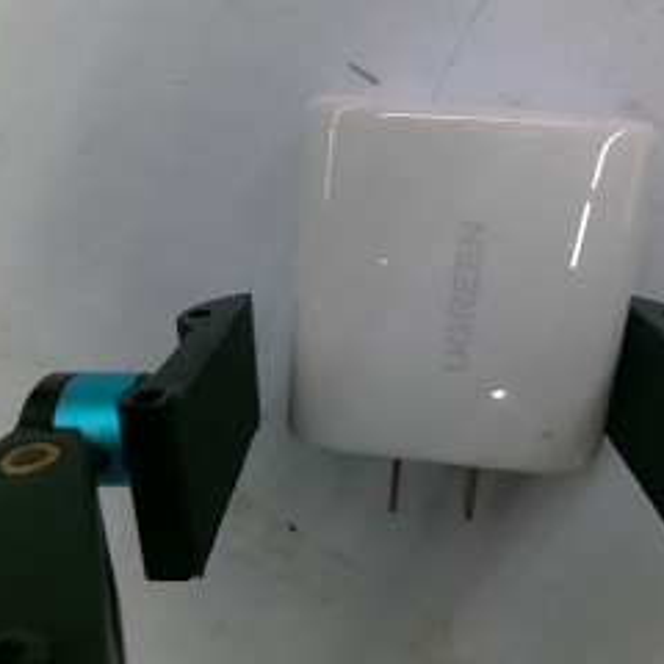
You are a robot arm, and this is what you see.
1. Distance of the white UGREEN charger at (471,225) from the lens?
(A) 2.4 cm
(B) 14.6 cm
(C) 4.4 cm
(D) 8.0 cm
(D)
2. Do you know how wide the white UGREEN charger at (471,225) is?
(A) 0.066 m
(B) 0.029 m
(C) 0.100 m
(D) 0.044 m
(D)
